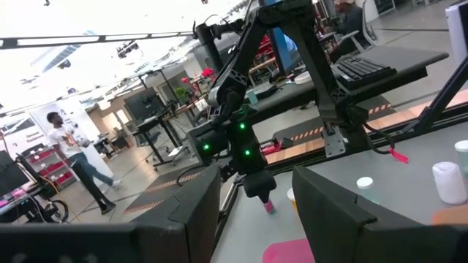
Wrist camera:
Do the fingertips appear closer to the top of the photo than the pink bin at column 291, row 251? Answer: Yes.
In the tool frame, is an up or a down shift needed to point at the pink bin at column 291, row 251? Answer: Down.
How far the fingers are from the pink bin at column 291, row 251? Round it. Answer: 0.32 m.
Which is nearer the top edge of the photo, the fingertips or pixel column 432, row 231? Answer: The fingertips.
